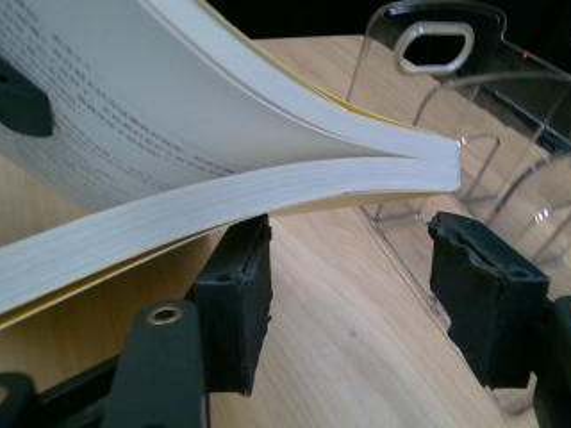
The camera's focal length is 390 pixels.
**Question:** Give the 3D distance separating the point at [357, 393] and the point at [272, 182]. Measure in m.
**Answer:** The segment joining the point at [357, 393] and the point at [272, 182] has a length of 0.160 m.

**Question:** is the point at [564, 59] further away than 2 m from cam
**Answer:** no

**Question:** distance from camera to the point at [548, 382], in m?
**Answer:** The range from the camera to the point at [548, 382] is 0.063 m.

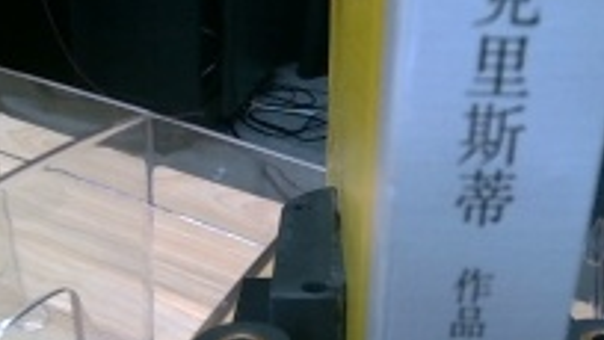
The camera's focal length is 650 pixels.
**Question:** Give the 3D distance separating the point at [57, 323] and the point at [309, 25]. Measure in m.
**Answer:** The segment joining the point at [57, 323] and the point at [309, 25] has a length of 1.569 m.

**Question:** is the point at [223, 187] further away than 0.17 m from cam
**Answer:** yes

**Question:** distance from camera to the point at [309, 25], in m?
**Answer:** The range from the camera to the point at [309, 25] is 1.798 m.

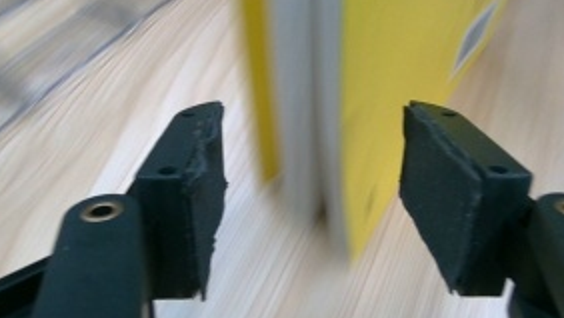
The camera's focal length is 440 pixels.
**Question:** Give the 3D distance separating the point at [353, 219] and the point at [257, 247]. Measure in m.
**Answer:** The segment joining the point at [353, 219] and the point at [257, 247] has a length of 0.045 m.

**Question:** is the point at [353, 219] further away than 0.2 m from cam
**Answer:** no

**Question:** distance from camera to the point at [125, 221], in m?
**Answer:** The range from the camera to the point at [125, 221] is 0.073 m.

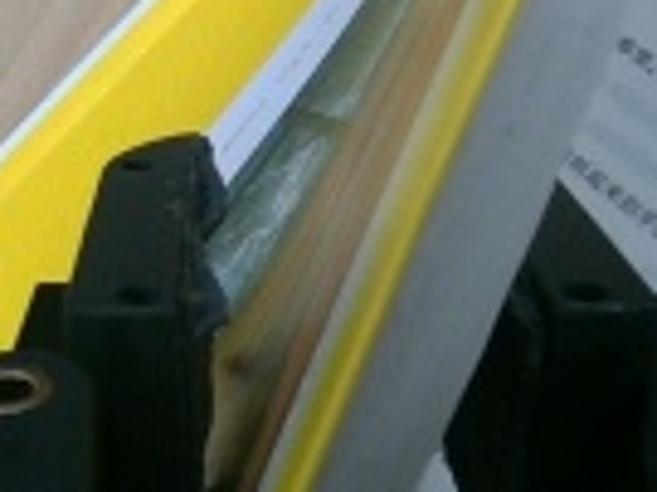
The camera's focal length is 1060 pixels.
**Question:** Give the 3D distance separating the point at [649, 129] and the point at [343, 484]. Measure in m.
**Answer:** The segment joining the point at [649, 129] and the point at [343, 484] has a length of 0.125 m.

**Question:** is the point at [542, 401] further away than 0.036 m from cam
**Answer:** yes

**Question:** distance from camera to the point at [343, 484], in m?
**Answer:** The range from the camera to the point at [343, 484] is 0.078 m.

